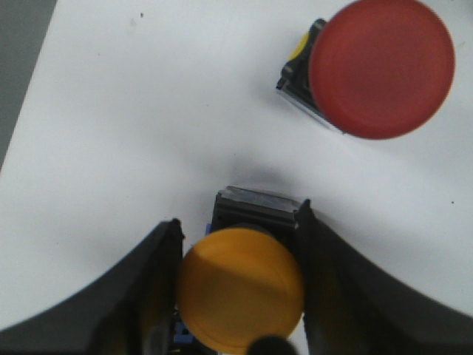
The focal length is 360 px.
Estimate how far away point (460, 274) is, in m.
0.185
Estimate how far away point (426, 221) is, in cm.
18.1
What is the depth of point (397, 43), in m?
0.096
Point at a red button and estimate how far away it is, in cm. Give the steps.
Pixel: (381, 66)
Edges: (309, 69), (454, 69)
Size in pixels = 454 − 309 = 145 px
True size ≈ 3.8 cm
Distance = focal length × true size / size in pixels = 360 × 3.8 / 145 = 9.4 cm
